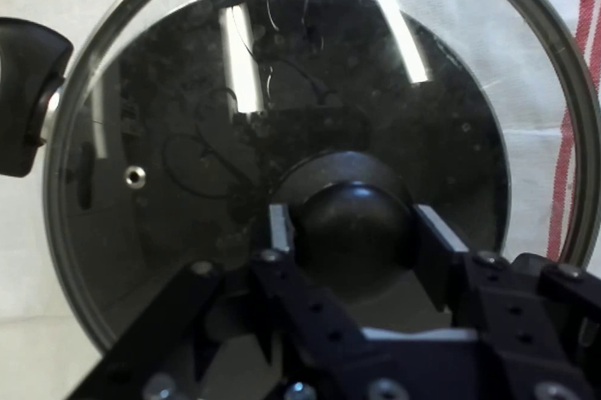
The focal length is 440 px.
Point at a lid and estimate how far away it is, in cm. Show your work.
Position in the image: (259, 74)
Opposite edges: (45, 173), (588, 78)
Span in pixels = sqrt((588 - 45)**2 + (173 - 78)**2) = 551 px
Actual span ~ 24.1 cm
Depth = focal length * actual span / span in pixels = 440 * 24.1 / 551 = 19.2 cm
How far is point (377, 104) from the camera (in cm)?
19.8
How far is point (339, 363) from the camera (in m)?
0.080
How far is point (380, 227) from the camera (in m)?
0.151
